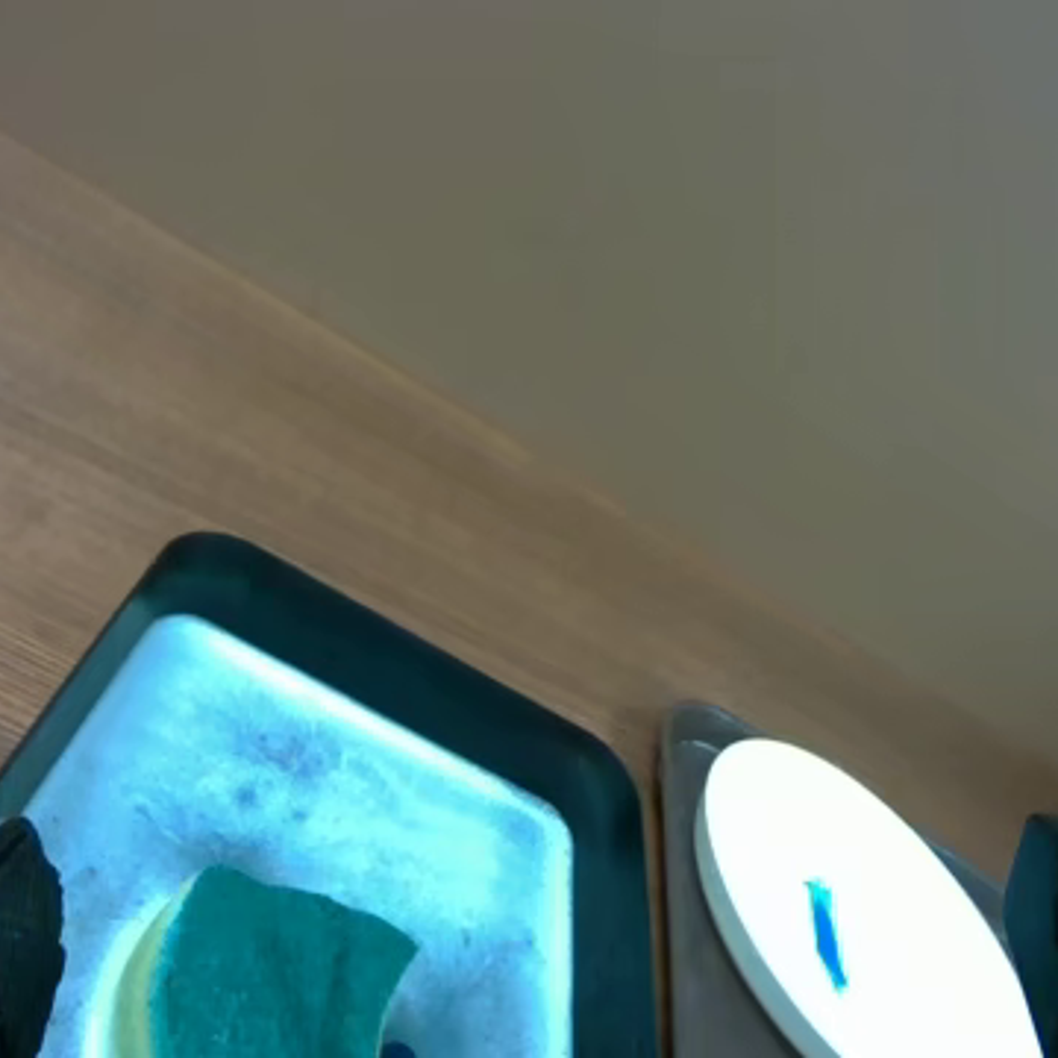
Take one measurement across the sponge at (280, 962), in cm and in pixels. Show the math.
Real size ≈ 6.8 cm
Edge pixels: (127, 962), (407, 962)
Size in pixels = 407 - 127 = 280 px
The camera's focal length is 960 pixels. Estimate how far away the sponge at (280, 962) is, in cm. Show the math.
Distance from the camera = focal length * real size / size in pixels = 960 * 6.8 / 280 = 23.3 cm
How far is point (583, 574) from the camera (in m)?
0.546
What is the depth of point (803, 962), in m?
0.387
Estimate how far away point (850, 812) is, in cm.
47.9
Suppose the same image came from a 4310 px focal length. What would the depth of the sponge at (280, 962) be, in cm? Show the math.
Distance from the camera = focal length * real size / size in pixels = 4310 * 6.8 / 280 = 104.7 cm
